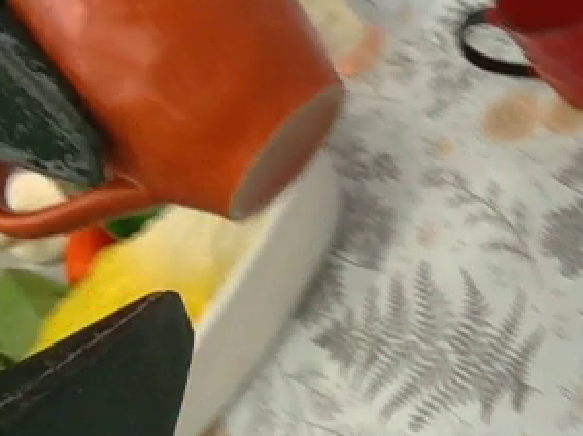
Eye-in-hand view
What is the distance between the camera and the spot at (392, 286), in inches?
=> approx. 21.9 in
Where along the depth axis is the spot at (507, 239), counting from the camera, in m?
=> approx. 0.518 m
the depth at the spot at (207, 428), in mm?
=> approx. 594 mm
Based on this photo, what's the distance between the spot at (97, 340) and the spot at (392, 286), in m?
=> approx. 0.442 m
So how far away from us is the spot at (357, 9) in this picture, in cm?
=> approx. 71.5 cm
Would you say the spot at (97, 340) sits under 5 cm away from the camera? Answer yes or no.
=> no
